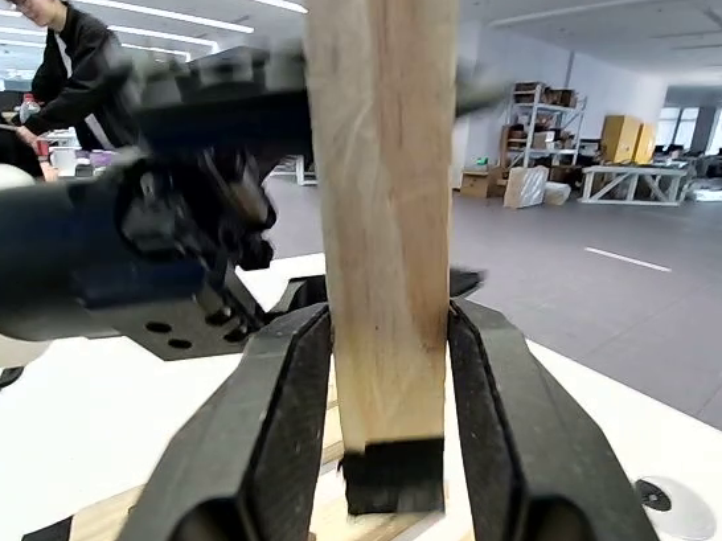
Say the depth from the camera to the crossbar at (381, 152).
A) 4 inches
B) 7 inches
A
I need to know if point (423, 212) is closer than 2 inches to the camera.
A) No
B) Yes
A
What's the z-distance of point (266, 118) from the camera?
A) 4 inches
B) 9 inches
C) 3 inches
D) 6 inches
A
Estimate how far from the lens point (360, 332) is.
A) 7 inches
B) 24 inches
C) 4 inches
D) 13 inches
C
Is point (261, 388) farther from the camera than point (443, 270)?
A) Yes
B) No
B
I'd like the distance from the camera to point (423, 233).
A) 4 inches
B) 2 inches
A
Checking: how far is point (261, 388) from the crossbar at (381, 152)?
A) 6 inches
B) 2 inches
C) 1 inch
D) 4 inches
B
